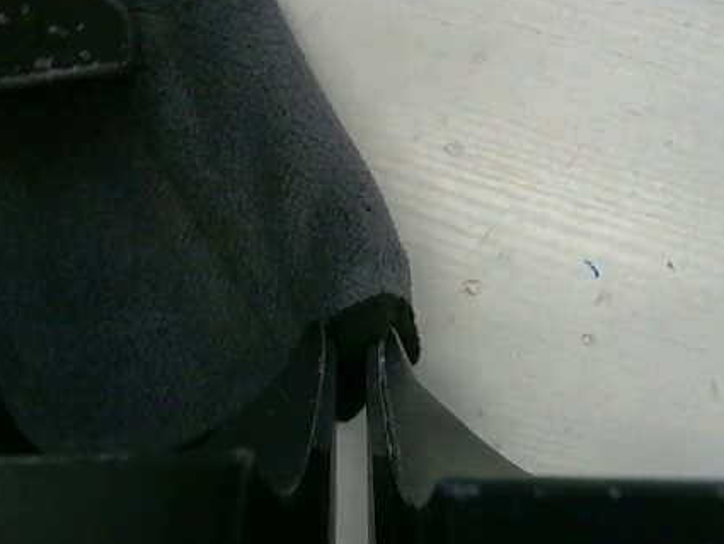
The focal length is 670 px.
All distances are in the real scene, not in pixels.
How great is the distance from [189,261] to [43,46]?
2.11 inches

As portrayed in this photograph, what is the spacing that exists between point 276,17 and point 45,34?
54 millimetres

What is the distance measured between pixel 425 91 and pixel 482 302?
0.06 m

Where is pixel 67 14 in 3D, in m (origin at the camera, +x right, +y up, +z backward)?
(-0.056, 0.049, -0.125)

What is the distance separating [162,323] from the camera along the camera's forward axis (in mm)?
155

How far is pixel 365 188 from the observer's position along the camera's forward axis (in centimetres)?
14.6

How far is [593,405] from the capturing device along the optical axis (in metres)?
0.17

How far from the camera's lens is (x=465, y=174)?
17.2cm

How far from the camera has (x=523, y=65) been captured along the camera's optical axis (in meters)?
0.17

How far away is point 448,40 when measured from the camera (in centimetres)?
17.4

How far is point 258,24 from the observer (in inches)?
6.00

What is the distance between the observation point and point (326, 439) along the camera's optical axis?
0.09 m

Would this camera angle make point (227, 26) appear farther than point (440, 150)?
No

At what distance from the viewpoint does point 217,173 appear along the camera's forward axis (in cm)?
14.9

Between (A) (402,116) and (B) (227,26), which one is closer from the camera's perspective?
(B) (227,26)

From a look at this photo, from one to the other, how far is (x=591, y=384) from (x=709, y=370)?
0.03 meters

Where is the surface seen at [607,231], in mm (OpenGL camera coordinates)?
(62, 10, -170)

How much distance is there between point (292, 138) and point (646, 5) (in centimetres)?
10.1

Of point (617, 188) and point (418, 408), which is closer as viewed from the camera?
point (418, 408)

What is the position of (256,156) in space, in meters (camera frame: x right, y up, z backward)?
(-0.023, 0.025, -0.147)

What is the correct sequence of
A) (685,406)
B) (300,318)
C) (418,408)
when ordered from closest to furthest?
(418,408) < (300,318) < (685,406)

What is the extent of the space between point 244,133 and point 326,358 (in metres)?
0.06

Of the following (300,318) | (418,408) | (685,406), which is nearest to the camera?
(418,408)
